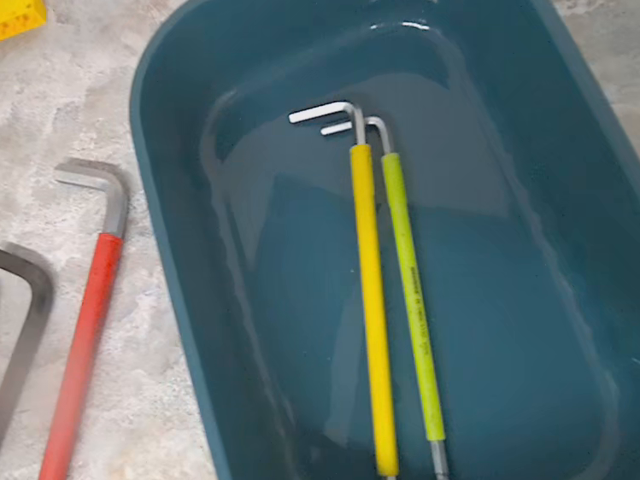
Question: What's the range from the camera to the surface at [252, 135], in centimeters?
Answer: 31.1

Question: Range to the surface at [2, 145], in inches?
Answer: 13.3

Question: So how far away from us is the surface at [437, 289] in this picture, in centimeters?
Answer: 28.0

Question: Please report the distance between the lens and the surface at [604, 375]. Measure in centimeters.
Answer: 26.5

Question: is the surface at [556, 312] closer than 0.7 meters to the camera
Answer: Yes

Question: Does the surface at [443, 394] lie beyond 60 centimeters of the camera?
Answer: No

